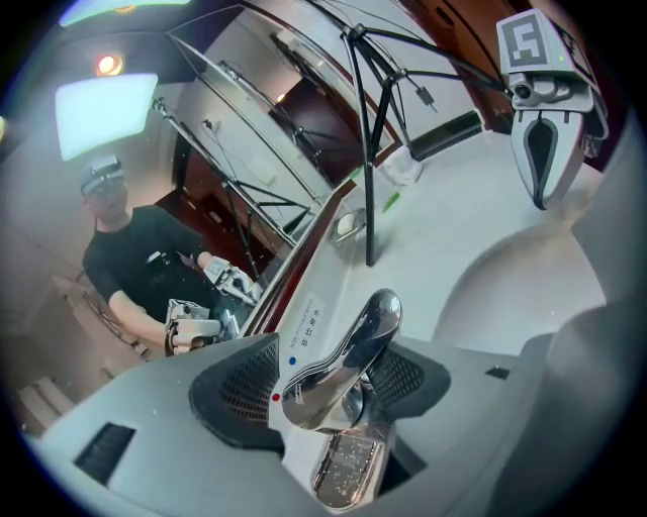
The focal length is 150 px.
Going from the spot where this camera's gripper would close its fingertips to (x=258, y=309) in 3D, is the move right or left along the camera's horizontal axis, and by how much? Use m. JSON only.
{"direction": "left", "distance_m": 0.089}

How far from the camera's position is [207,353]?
0.06m

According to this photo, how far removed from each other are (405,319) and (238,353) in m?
0.20

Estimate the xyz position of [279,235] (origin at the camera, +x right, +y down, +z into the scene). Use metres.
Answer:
(-0.122, -0.060, 0.425)

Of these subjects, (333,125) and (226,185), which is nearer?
(226,185)

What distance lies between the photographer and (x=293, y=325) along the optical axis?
0.20m

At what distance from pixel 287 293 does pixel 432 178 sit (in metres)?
0.52

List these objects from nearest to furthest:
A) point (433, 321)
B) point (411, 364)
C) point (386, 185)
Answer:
point (411, 364) → point (433, 321) → point (386, 185)

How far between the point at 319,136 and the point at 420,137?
1.394 ft

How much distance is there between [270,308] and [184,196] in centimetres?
181.9

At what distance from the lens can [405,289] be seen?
217 mm

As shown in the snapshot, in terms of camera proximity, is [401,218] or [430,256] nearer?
[430,256]

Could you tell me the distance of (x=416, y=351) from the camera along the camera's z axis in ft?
0.23

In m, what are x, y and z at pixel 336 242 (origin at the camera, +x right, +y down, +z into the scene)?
(0.030, -0.029, 0.318)

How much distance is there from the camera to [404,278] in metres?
0.23

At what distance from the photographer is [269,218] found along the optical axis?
445mm

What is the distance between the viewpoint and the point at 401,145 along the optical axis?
18.24 inches

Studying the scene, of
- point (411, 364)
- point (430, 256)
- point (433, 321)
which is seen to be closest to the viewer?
point (411, 364)

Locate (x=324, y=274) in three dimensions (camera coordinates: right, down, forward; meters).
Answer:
(0.004, 0.033, 0.284)

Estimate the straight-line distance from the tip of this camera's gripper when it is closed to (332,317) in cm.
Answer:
16.7

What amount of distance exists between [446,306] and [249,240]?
2.377 feet

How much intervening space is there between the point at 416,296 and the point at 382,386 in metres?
0.15

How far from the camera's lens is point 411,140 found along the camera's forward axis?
17.91 inches

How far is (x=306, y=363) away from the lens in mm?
199

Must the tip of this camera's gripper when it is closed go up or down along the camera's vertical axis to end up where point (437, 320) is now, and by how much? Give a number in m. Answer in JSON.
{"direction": "down", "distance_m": 0.026}

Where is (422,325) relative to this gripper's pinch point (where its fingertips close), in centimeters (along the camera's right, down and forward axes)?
(11.8, 3.4, 5.3)

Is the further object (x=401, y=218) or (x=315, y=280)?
(x=401, y=218)
